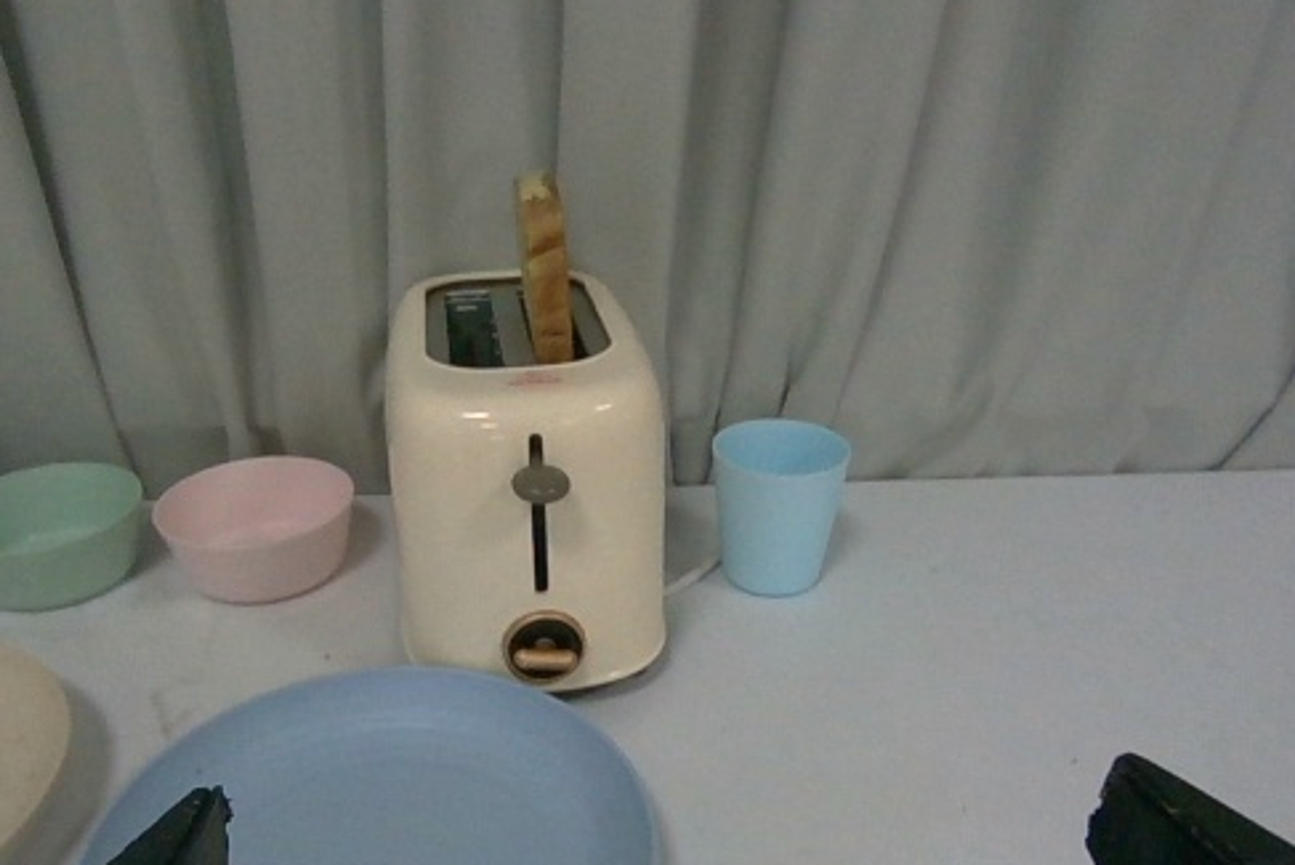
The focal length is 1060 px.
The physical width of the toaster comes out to 5 in.
